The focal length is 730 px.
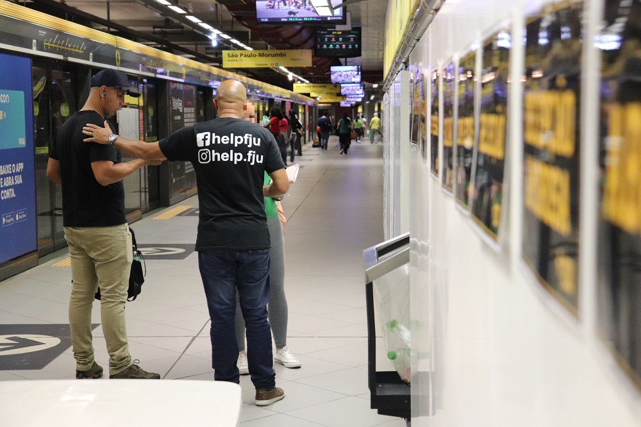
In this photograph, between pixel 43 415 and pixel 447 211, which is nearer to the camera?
pixel 447 211

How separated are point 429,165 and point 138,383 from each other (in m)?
1.09

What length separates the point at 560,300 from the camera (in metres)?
0.67

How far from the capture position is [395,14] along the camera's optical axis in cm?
742

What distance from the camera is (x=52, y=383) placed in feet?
7.15

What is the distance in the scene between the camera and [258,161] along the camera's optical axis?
11.3 ft

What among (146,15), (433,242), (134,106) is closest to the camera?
(433,242)

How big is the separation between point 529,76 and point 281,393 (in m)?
3.22

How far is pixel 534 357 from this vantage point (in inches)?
30.1

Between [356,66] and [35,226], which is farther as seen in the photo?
[356,66]

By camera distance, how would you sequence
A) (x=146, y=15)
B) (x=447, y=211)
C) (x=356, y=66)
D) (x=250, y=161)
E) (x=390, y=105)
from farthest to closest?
(x=356, y=66) → (x=146, y=15) → (x=390, y=105) → (x=250, y=161) → (x=447, y=211)

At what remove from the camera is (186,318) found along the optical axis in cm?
535

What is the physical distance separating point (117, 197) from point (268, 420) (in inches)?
54.1

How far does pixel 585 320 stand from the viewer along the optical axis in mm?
606

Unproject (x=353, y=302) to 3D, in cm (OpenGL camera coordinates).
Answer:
(27, -72, -588)

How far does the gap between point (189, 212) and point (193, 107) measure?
11.5 feet

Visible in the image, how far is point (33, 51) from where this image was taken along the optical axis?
6.92 meters

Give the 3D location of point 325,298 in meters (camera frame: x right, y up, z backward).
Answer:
(0.05, -0.70, -6.01)

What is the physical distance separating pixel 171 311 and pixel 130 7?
1430 centimetres

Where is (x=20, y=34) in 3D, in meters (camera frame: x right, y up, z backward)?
(-2.73, 1.63, -6.62)

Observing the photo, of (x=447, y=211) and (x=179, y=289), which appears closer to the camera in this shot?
(x=447, y=211)

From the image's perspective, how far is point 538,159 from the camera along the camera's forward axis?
750 millimetres

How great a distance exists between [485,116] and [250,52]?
18218 millimetres
